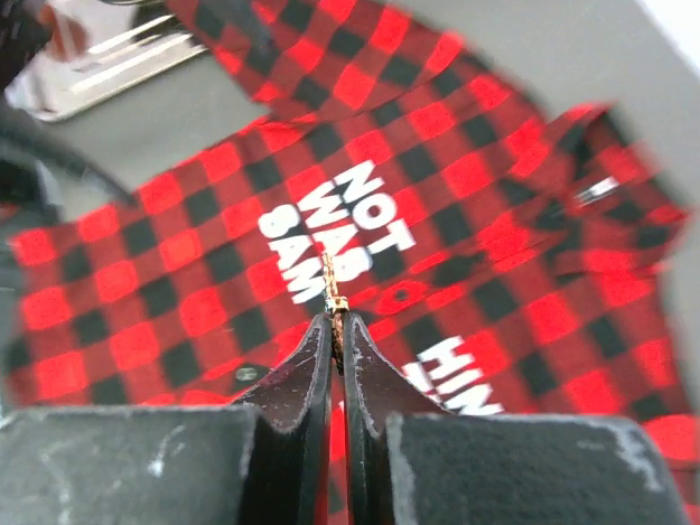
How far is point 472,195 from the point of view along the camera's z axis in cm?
44.5

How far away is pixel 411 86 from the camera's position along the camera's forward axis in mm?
484

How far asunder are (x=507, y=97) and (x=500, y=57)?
5.6cm

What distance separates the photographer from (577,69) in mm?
472

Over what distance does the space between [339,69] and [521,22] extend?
0.213 meters

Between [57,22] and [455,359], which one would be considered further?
[57,22]

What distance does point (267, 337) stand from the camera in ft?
1.424

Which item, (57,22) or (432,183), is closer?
(432,183)

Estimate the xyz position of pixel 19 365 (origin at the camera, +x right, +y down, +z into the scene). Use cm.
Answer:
(-34.0, 10.6, 44.6)

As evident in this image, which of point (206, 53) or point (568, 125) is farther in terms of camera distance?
point (206, 53)

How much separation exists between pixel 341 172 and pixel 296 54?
0.161 m

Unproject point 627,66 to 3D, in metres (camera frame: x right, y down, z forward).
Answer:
(0.297, -0.210, 0.466)

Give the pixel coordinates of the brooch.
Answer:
[332, 283]

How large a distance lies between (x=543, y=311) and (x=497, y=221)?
0.097 meters

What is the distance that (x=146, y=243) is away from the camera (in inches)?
18.86

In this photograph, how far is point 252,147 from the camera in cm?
49.2

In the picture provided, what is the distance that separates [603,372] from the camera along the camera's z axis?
385 millimetres

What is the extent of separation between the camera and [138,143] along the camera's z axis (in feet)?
1.698
